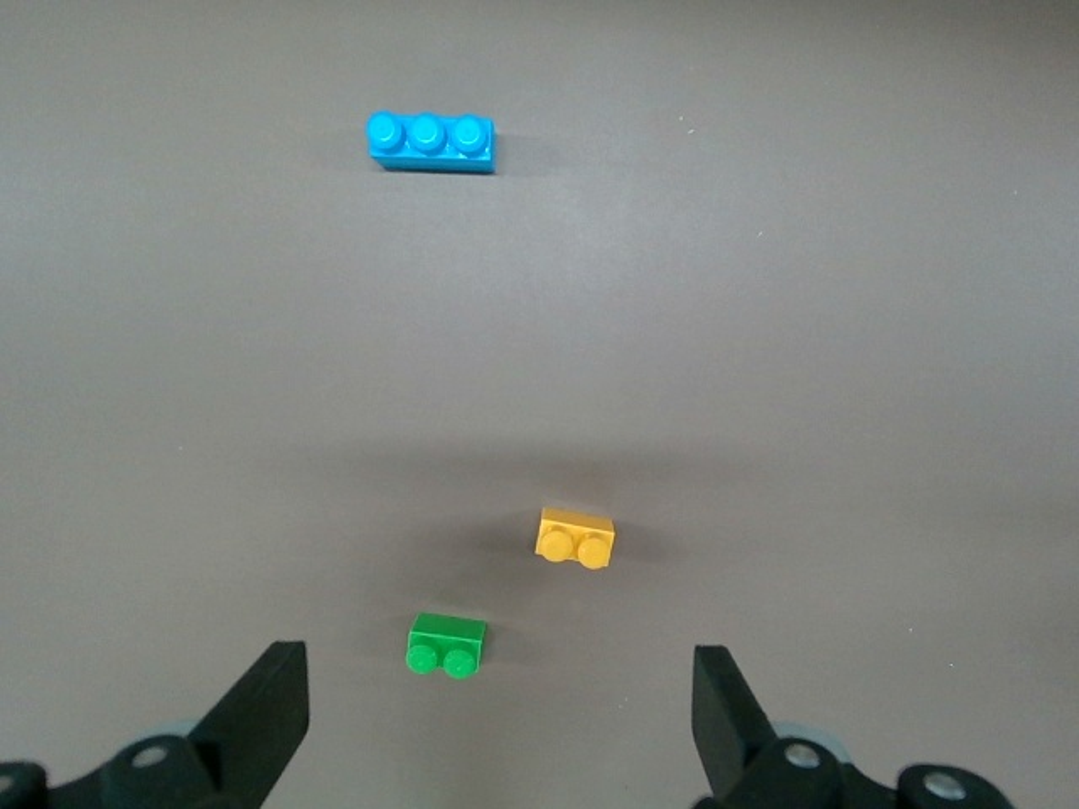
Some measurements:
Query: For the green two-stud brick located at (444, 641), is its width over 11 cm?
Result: No
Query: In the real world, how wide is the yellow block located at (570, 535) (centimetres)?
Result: Approximately 4.2 cm
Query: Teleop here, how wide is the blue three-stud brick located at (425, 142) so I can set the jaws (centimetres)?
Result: Approximately 4.7 cm
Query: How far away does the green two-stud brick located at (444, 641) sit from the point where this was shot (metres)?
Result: Approximately 0.556 m
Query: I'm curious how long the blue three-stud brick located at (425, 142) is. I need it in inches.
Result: Approximately 3.7 in
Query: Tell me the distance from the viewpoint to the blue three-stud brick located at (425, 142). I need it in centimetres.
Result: Approximately 48.8 cm
